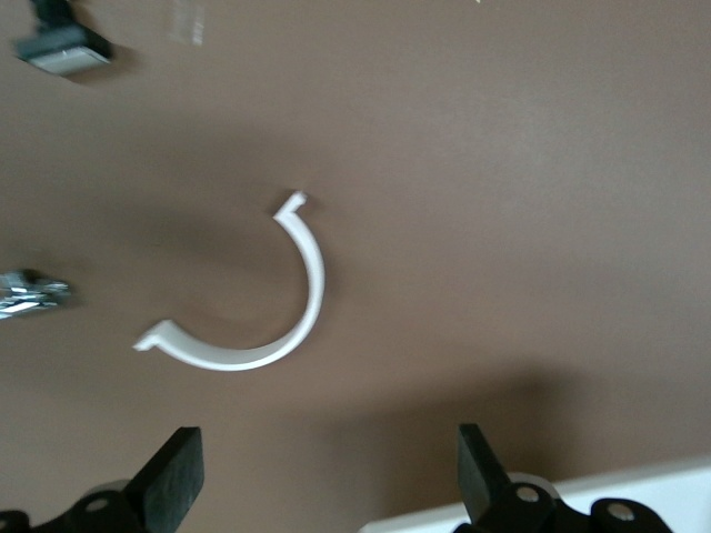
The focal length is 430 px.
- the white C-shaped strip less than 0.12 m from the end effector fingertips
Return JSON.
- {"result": false}
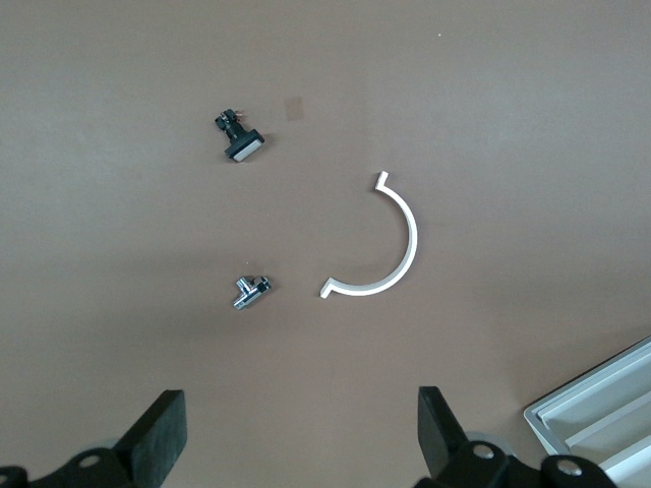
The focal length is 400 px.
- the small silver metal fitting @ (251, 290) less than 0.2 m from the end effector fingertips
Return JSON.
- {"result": false}
